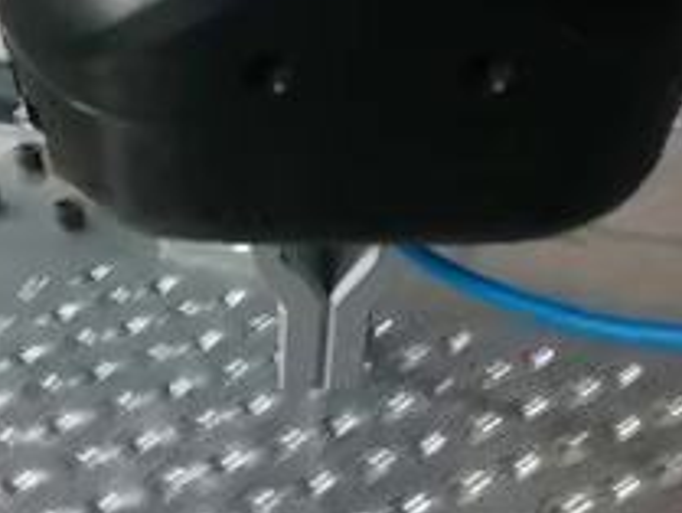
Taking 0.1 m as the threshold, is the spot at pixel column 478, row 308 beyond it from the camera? Yep
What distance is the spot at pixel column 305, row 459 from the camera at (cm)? Roughly 21.6 cm
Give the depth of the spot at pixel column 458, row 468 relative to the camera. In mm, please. Roughly 216 mm
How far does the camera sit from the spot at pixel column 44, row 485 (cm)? Roughly 20.6 cm
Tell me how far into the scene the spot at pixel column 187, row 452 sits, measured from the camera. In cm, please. Roughly 21.6 cm
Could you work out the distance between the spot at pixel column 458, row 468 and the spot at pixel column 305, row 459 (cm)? Roughly 3.3 cm
